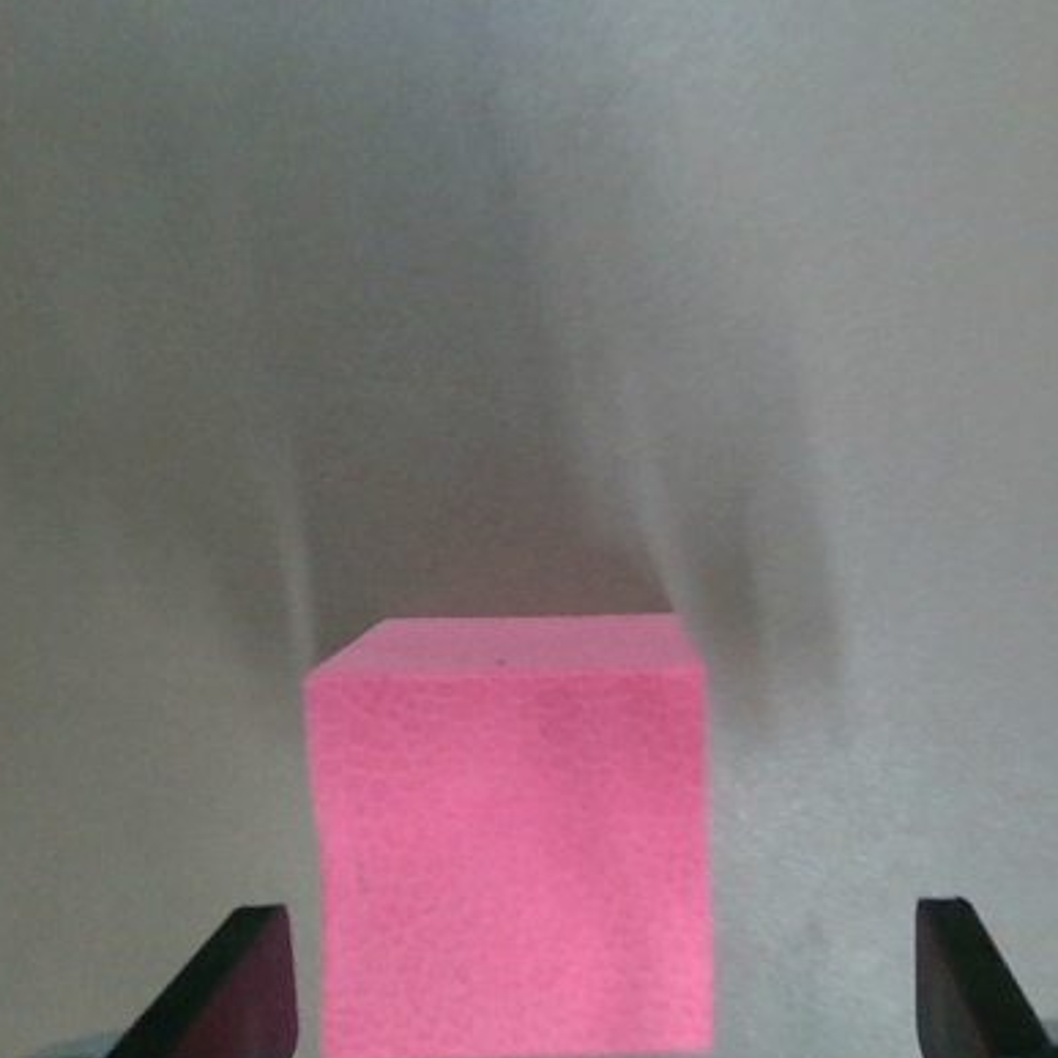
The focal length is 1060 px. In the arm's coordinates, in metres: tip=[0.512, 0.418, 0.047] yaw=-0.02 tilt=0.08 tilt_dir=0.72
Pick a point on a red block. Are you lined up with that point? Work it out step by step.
Red block: at (512, 837)
Where the gripper would land: (606, 914)
Error right in the image ≈ -0.014 m
Error up in the image ≈ 0.014 m
Image right, in the arm's axes = (cos(yaw), sin(yaw)) = (cos(-0.02), sin(-0.02)) = (1.000, -0.020)
Image up, in the arm's axes = (-sin(yaw), cos(yaw)) = (0.020, 1.000)
Move = error right · image right + error up · image up = -0.014 · (1.000, -0.020) + 0.014 · (0.020, 1.000) = (-0.014, 0.014) m
Goal = tip + move = (0.512, 0.418) + (-0.014, 0.014) = (0.498, 0.432) m
Distance to move = √((-0.014)² + 0.014²) = 0.01980 m
Lined up (within 0.02 m)? 0.01980 < 0.02, so yes
